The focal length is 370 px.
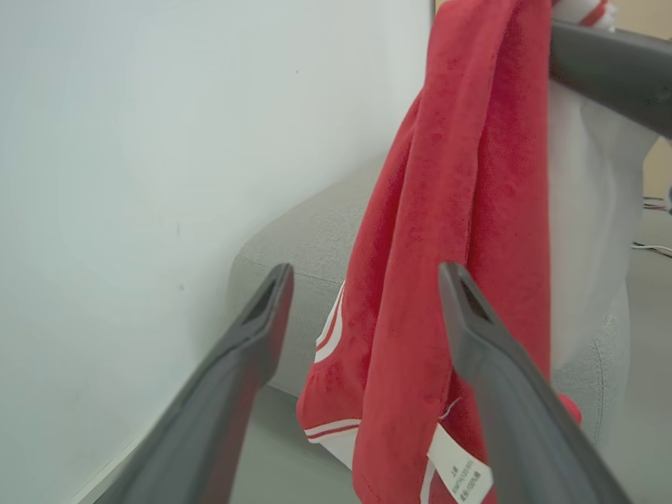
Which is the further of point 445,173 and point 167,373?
point 167,373

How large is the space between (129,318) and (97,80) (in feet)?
1.048

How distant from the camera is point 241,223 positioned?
0.720 m

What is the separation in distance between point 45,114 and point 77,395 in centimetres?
35.3

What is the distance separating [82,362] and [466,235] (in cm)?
55.4

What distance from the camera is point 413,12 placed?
1159 mm

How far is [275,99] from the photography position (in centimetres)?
74.9

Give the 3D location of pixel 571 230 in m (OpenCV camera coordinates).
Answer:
(0.101, -0.009, 0.151)

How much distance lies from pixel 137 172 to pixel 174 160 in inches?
2.49

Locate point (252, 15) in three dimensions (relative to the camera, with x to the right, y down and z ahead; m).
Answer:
(-0.147, -0.418, 0.666)

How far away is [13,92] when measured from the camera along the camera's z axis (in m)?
0.402

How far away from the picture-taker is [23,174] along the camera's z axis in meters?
0.420

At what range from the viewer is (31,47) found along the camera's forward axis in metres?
0.410

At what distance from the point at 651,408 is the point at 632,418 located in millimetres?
47

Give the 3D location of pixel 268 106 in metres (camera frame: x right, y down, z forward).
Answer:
(-0.131, -0.283, 0.735)

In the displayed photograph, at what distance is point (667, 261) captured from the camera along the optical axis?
3.098ft

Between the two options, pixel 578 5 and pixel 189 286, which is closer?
pixel 578 5

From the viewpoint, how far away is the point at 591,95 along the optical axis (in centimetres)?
12.8

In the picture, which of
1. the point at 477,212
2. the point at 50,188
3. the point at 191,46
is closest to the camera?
the point at 477,212

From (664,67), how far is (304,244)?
18.76 inches

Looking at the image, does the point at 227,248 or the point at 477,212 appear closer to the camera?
the point at 477,212

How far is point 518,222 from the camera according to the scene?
12.0 cm

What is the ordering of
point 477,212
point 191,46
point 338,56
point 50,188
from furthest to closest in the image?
1. point 338,56
2. point 191,46
3. point 50,188
4. point 477,212
